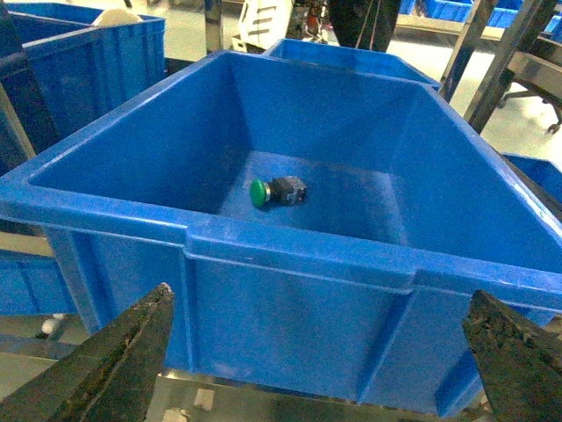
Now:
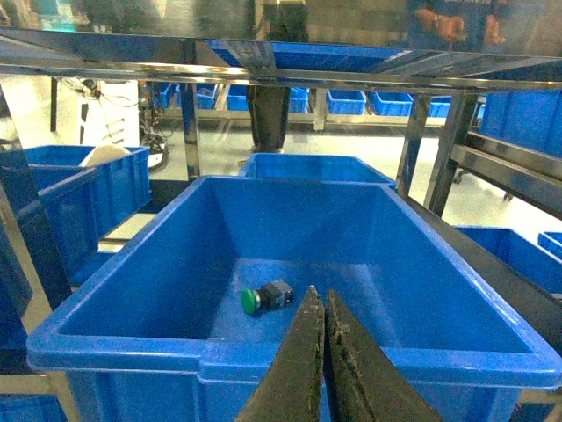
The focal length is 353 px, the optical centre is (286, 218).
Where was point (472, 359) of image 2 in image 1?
[510, 272]
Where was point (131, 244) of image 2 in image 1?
[128, 105]
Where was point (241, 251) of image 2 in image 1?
[256, 142]
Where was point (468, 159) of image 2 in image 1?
[529, 69]
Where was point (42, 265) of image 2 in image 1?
[30, 119]
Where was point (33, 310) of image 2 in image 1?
hidden
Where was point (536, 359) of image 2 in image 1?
out of view
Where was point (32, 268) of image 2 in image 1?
[19, 121]
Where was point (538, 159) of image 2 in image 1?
out of view
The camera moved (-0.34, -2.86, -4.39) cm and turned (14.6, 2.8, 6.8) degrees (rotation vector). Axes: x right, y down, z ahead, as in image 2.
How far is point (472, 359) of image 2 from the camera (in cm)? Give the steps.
Match in image 1: (510, 272)
Lens distortion: small
Corrected for the turn = (510, 272) rotated by (-14.6, -2.8, -6.8) degrees = (510, 339)
Shift in x = 510 - 472 = 38 px
Pixels from centre = 510 - 286 = 224 px
Depth = (focal length × move right - pixels from centre × move ahead) / shift = (353 × (-0.34) - 224 × (-4.39)) / 38 = (-120.02 - (-983.36)) / 38 = 863.34 / 38 = 22.7 cm
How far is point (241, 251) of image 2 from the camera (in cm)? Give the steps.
Match in image 1: (256, 142)
Lens distortion: small
Corrected for the turn = (256, 142) rotated by (-14.6, -2.8, -6.8) degrees = (236, 238)
Shift in y = 238 - 251 = -13 px
Pixels from centre = 238 - 218 = 20 px
Depth = (focal length × move down - pixels from centre × move ahead) / shift = (353 × (-2.86) - 20 × (-4.39)) / (-13) = (-1009.58 - (-87.8)) / (-13) = -921.78 / (-13) = 70.9 cm
